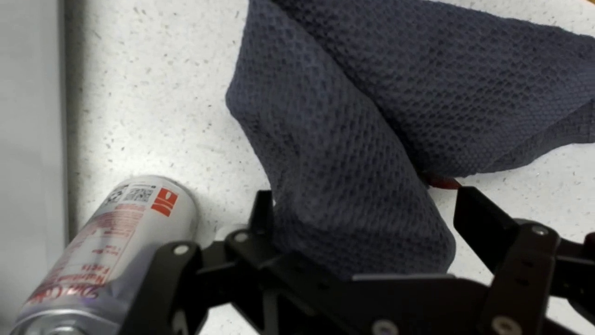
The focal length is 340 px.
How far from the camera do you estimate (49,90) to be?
173 millimetres

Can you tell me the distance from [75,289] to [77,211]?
0.111m

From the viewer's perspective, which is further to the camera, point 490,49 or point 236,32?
point 236,32

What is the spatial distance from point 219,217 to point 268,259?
0.486ft

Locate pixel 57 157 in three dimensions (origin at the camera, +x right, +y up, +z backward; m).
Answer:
(-0.135, 0.003, -0.189)

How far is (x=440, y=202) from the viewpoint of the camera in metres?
0.245

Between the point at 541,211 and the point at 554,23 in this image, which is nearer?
the point at 554,23

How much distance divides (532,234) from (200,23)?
0.176 m

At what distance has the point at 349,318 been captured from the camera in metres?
0.072

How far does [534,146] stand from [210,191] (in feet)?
0.679

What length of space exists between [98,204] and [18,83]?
84 millimetres

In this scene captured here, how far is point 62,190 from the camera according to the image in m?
0.200

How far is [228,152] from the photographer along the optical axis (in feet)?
0.710

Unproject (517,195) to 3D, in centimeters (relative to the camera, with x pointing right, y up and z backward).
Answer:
(16.0, -2.4, -25.1)

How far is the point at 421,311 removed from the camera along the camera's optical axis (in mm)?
79

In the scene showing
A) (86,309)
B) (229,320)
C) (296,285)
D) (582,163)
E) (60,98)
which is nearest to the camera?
(296,285)

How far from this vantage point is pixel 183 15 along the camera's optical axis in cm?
17.9

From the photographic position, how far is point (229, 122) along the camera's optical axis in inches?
8.16

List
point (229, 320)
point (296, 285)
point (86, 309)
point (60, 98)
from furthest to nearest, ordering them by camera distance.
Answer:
point (229, 320) → point (60, 98) → point (86, 309) → point (296, 285)

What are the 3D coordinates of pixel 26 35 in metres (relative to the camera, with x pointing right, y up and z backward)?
(-0.139, 0.065, -0.173)

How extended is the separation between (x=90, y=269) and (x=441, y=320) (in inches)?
5.41

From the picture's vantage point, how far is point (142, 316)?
0.079 meters

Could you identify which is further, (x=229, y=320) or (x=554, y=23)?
(x=229, y=320)
